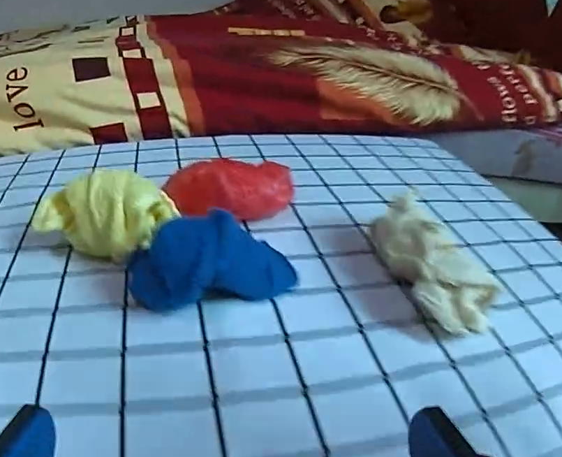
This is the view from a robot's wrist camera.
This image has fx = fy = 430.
Distance of pixel x=293, y=252 from camera < 5.3 inches? -> no
Distance of pixel x=438, y=383 from the lens? No need to be exact. -> approximately 8 inches
Let me check the distance from pixel x=77, y=316 to pixel x=466, y=207. No need to be exact. -> approximately 14 inches
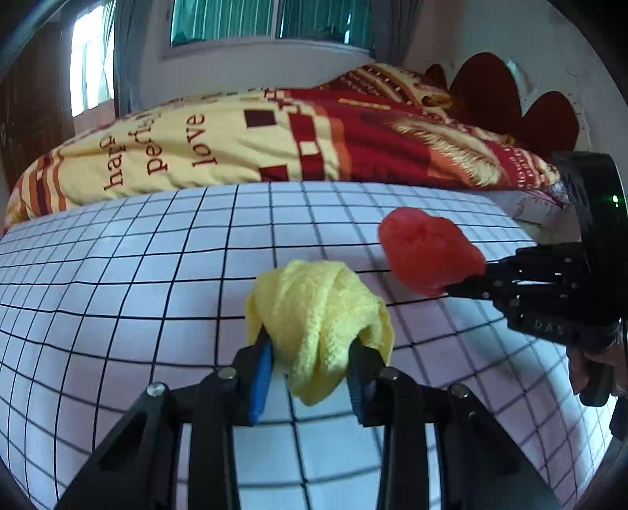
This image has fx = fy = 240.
Distance of pixel x=165, y=421 from camera < 1 inch? -> no
Distance of pixel x=263, y=148 from the lens? No need to be exact. -> approximately 13 inches
Let me check the distance from pixel x=269, y=284 to pixel x=305, y=301. No need to be exact. -> approximately 1 inch
